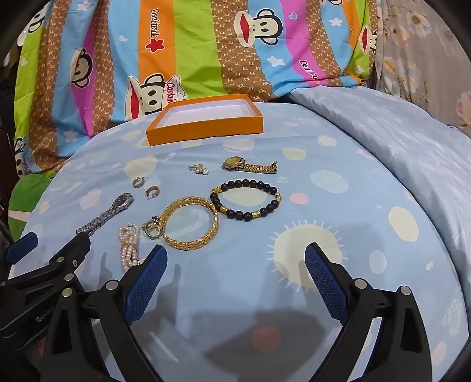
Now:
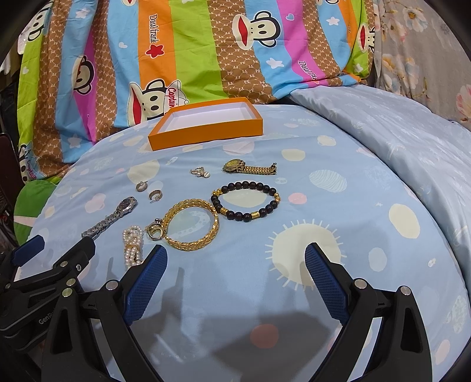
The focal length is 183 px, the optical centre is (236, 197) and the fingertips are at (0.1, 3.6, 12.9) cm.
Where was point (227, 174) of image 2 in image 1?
[227, 172]
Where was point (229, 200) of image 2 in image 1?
[229, 199]
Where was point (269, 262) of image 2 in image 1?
[270, 262]
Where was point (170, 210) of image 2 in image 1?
[167, 207]
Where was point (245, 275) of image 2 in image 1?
[247, 276]
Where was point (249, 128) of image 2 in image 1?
[249, 126]
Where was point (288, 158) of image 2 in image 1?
[288, 157]
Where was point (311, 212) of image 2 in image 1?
[312, 212]
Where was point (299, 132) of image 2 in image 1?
[300, 131]
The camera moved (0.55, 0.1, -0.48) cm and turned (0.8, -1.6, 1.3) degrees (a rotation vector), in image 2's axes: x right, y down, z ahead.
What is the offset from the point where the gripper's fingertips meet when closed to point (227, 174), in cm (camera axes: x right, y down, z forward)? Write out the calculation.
Match in image 1: (227, 172)
Lens distortion: small
Without the rotation = (227, 172) rotated by (-0.8, 1.6, -1.3) degrees = (232, 175)
Shift in x = 232 - 227 = 5 px, too small to triangulate
Estimated depth ≈ 23.0 cm
Right of the camera = (x - centre x) × depth / focal length = (227 - 236) × 23.0 / 183 = -1.1 cm
Down from the camera = (y - centre y) × depth / focal length = (174 - 197) × 23.0 / 183 = -2.9 cm
Offset = (right, down, depth) - fingertips = (-1.1, -2.9, 23.0) - (0.1, 3.6, 12.9) = (-1.2, -6.5, 10.1) cm
Between the fingers? no
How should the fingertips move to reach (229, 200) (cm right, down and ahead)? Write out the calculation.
Match in image 1: (229, 199)
Lens distortion: small
Without the rotation = (229, 199) rotated by (-0.8, 1.6, -1.3) degrees = (234, 202)
Shift in x = 234 - 229 = 5 px, too small to triangulate
Estimated depth ≈ 19.5 cm
Right of the camera = (x - centre x) × depth / focal length = (229 - 236) × 19.5 / 183 = -0.7 cm
Down from the camera = (y - centre y) × depth / focal length = (200 - 197) × 19.5 / 183 = 0.3 cm
Offset = (right, down, depth) - fingertips = (-0.7, 0.3, 19.5) - (0.1, 3.6, 12.9) = (-0.8, -3.3, 6.6) cm
Between the fingers? no
